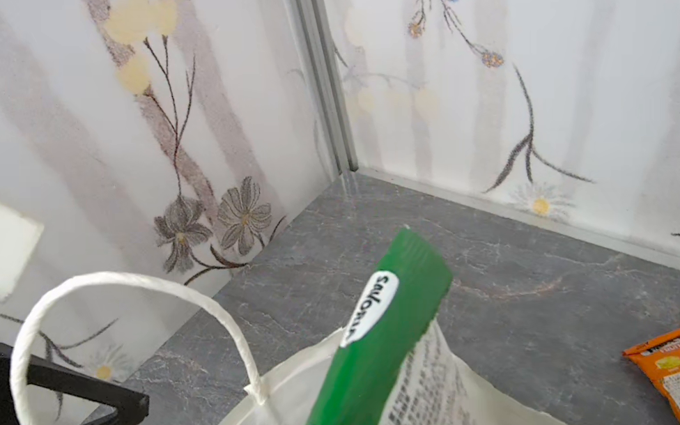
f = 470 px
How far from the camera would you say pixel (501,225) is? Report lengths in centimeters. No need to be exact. 63 cm
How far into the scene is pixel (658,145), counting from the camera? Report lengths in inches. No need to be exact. 21 in
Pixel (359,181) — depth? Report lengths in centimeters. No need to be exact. 76 cm
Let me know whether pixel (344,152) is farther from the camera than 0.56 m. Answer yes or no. yes
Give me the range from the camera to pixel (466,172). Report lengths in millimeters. 695 mm
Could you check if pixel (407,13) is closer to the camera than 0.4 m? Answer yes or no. no
